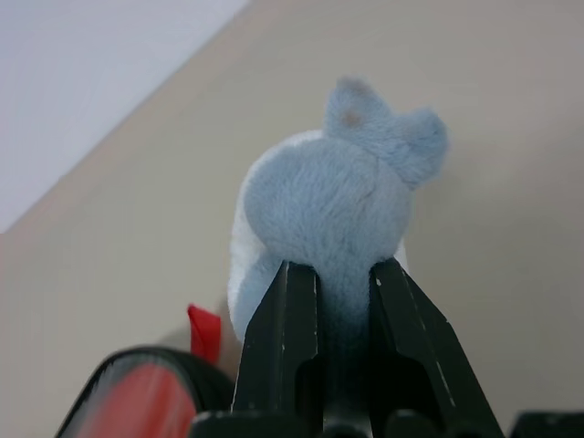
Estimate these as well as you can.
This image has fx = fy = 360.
### Work out how far the small pale blue plush toy located at (332, 196) is from the camera's viewpoint.
[A] 0.078 m
[B] 0.113 m
A

### how far away is the surface at (332, 237) from the surface at (383, 193)
0.017 m

### Camera distance of the surface at (272, 266)?
[A] 0.054 m
[B] 0.123 m
[C] 0.186 m
[D] 0.081 m
D

### What's the z-distance of the surface at (334, 352) from the camera?
[A] 0.073 m
[B] 0.036 m
A

